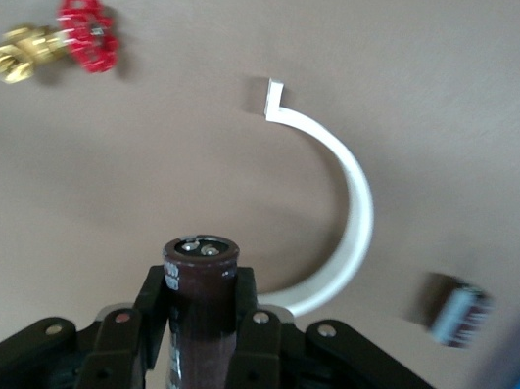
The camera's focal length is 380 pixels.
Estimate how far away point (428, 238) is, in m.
0.30
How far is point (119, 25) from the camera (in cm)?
26.4
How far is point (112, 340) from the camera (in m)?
0.10
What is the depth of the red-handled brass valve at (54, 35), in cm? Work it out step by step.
True size ≈ 6.9 cm
Edge pixels: (3, 42), (110, 28)
Size in the image = √((110 - 3)² + (42 - 28)²) = 108 px
Distance = focal length · true size / size in the image = 380 · 6.9 / 108 = 24.3 cm
